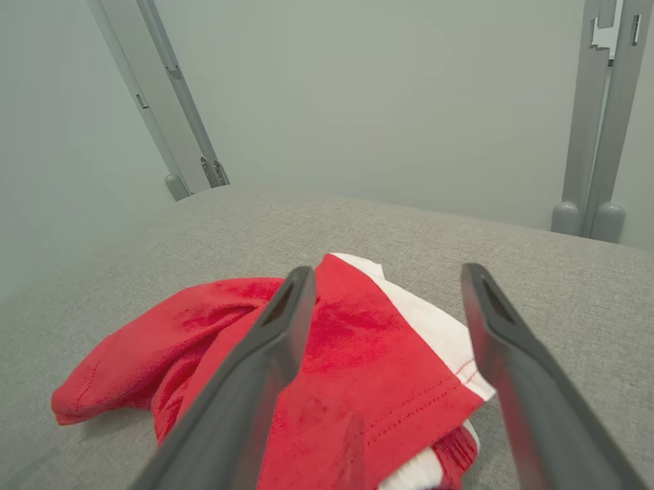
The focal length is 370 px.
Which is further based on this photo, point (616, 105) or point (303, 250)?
point (616, 105)

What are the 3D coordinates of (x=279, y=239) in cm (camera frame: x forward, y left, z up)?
(39.9, 4.8, 0.5)

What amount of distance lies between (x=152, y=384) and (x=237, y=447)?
204 mm

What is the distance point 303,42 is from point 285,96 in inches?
5.45

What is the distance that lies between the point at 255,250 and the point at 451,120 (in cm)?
42.4

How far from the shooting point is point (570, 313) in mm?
228

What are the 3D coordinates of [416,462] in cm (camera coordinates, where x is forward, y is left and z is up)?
(13.6, -3.4, -8.2)

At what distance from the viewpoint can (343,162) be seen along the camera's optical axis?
83.7cm

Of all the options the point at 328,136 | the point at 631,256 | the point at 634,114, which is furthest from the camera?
the point at 328,136

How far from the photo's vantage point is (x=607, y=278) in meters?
0.249

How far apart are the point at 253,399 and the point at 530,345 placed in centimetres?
5.7

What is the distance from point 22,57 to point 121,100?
0.699 ft

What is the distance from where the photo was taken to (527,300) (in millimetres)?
245

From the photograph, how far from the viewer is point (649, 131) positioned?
1.473 ft

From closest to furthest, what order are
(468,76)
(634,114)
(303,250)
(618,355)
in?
1. (618,355)
2. (303,250)
3. (634,114)
4. (468,76)

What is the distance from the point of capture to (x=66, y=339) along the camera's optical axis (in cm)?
34.6

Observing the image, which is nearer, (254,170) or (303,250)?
(303,250)

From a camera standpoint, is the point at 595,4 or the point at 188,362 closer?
the point at 188,362

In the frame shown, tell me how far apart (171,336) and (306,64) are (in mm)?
660

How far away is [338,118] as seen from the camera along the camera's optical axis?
2.543 ft

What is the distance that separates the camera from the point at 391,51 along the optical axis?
620 millimetres

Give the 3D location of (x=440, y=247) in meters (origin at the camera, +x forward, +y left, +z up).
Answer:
(0.325, -0.103, -0.002)

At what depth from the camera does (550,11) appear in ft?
1.467
